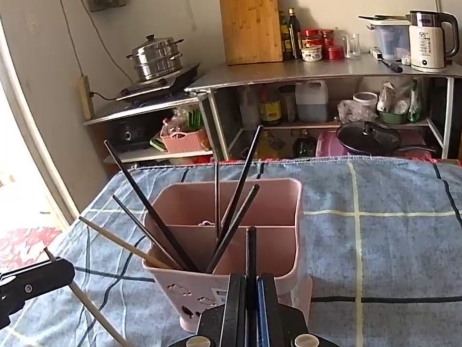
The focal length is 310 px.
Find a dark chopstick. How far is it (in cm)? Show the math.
Pixel: (253, 192)
Endpoints: (207, 273), (258, 185)
Apparent size = √((258 - 207)² + (273 - 185)²) = 102 px
Real size ≈ 9.1 cm
Depth = focal length · real size / apparent size = 310 · 9.1 / 102 = 27.7 cm
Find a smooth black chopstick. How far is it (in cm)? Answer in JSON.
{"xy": [163, 248], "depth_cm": 29.7}
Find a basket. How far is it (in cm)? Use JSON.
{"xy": [179, 142], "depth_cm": 139.9}
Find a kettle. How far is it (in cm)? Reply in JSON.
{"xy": [427, 37], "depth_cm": 85.6}
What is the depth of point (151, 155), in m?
1.50
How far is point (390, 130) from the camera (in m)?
1.22
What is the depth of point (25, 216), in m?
2.21
